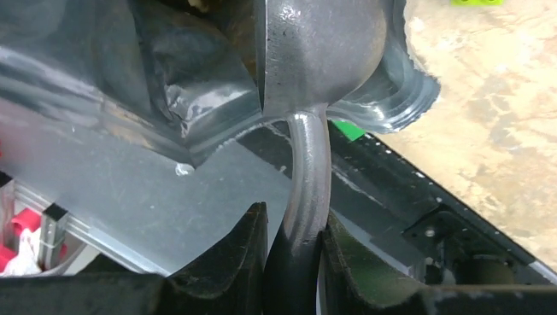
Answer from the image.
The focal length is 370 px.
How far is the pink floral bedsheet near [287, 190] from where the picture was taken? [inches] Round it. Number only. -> Not visible
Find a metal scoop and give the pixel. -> [317, 34]
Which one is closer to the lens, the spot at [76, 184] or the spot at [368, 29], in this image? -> spot at [368, 29]
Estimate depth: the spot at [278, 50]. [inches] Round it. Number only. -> 4
